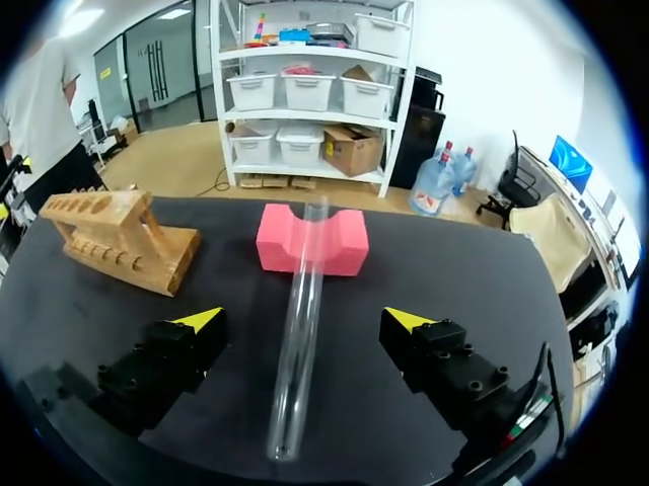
What depth would a depth sensor at the camera report for the spot at pixel 233,97?
103.9 cm.
How much distance separates the camera from the spot at pixel 437,272?
18.4 cm.
Estimate how far from the lens the pink block at 340,244 is.
15.4 cm.
The spot at pixel 182,179 vs the spot at pixel 420,211, which is nearer the lens?
The spot at pixel 420,211.
